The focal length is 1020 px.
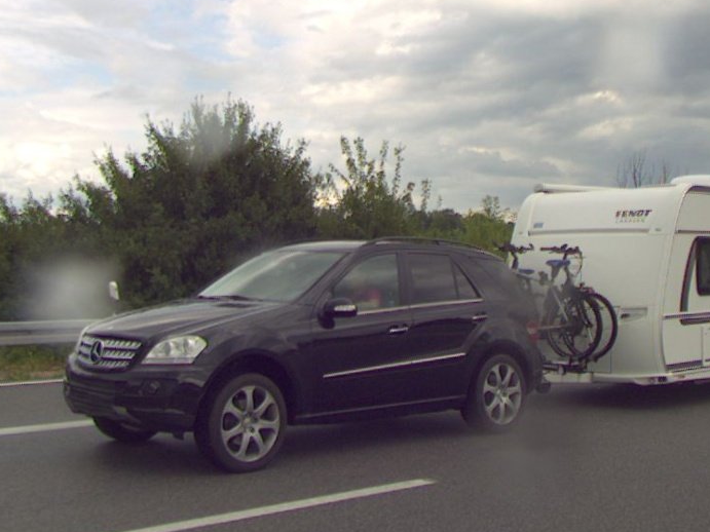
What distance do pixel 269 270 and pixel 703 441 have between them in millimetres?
4145

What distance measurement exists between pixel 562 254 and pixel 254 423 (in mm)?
5942

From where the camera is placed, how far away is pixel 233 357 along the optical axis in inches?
296

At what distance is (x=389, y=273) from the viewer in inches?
363

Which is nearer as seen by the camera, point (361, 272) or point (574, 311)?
point (361, 272)

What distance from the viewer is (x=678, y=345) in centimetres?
1129

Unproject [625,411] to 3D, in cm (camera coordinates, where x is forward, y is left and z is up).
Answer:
(1091, -285, -148)

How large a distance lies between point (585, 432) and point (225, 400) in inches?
139

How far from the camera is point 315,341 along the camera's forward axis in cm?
793

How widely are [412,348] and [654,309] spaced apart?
386 cm

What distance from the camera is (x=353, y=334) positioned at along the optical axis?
8.24 metres

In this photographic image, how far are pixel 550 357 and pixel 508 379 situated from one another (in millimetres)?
650

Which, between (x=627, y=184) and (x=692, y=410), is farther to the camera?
(x=627, y=184)

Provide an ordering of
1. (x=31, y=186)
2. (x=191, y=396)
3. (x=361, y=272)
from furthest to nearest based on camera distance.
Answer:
1. (x=31, y=186)
2. (x=361, y=272)
3. (x=191, y=396)

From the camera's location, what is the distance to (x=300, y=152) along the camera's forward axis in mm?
25929

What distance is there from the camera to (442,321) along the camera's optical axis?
9.05 m

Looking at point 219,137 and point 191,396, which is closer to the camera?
point 191,396

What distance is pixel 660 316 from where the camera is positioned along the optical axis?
1132cm

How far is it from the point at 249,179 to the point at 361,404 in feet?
51.9

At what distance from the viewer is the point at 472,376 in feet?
30.3

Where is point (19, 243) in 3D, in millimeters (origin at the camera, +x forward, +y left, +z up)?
(21661, 7217, 456)

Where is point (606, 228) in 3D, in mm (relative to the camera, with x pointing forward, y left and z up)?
(12153, -2958, 421)

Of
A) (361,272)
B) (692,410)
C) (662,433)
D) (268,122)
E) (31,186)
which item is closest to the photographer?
(361,272)
